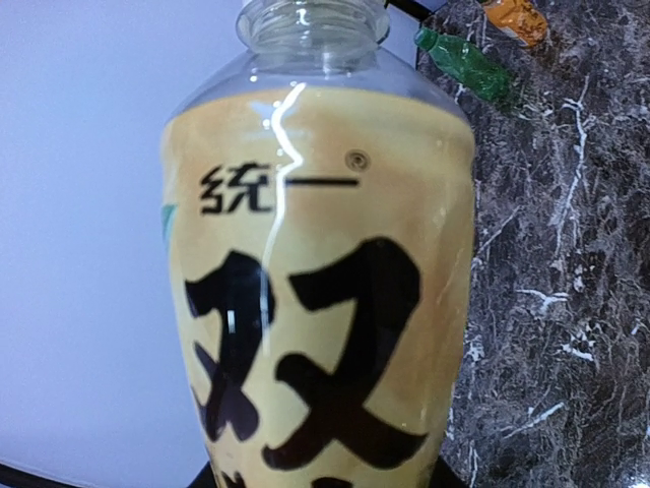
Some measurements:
Tell me how far into the scene the surface at (163, 116) sits, measured from the camera. A rough figure will do. Answer in a sentence.
Answer: The camera sees the surface at (163, 116) at a depth of 53cm.
Tell me how far into the scene the surface at (67, 317) sits, measured from the camera. A rough figure will do. Answer in a sentence.
Answer: The camera sees the surface at (67, 317) at a depth of 46cm.
Tell me how far into the scene the surface at (146, 402) sits, measured from the camera. A rough figure will do. Answer in a sentence.
Answer: The camera sees the surface at (146, 402) at a depth of 50cm.
